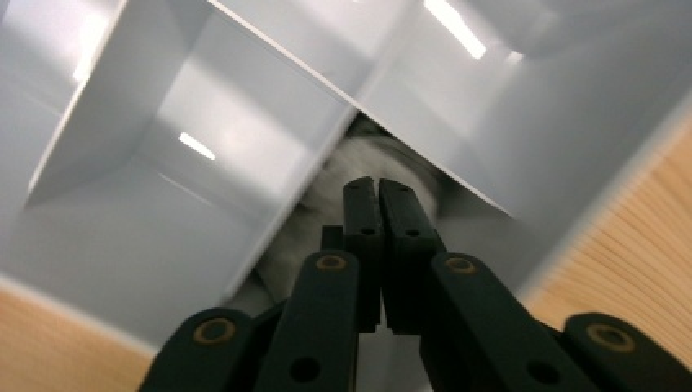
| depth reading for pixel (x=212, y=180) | 15 centimeters |
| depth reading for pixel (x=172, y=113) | 14 centimeters |
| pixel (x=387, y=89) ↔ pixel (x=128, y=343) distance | 12 centimeters |
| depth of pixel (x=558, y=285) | 18 centimeters |
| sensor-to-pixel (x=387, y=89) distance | 15 centimeters |
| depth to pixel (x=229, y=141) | 15 centimeters |
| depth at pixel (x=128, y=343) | 9 centimeters |
